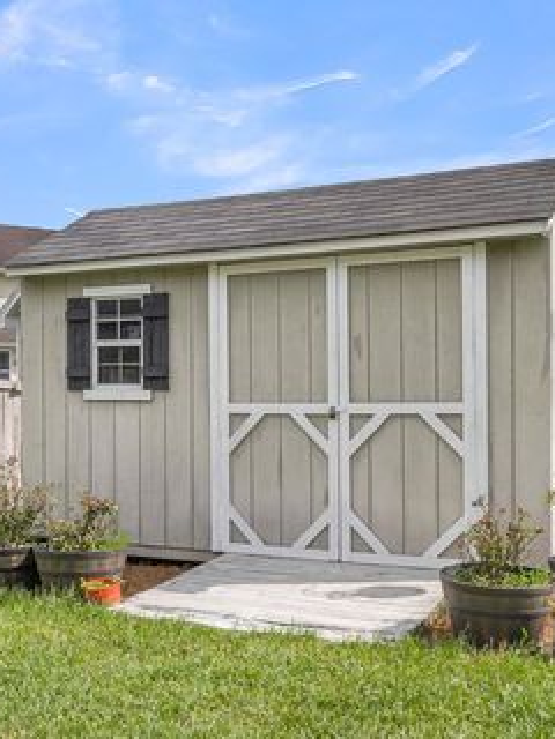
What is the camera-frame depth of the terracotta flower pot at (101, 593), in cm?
537.9
